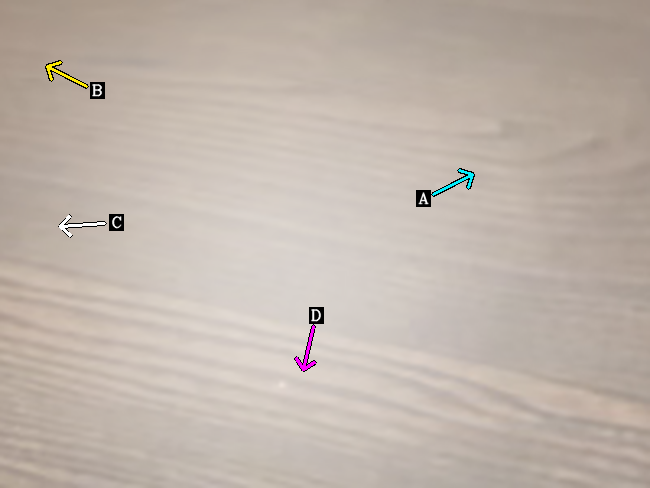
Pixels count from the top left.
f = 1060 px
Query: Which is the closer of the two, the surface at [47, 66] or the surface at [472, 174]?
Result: the surface at [472, 174]
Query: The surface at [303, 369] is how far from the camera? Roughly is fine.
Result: 319 mm
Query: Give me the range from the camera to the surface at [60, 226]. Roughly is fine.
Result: 374 mm
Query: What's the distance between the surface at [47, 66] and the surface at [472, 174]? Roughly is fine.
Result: 186 mm
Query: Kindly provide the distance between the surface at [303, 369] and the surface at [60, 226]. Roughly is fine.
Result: 108 mm
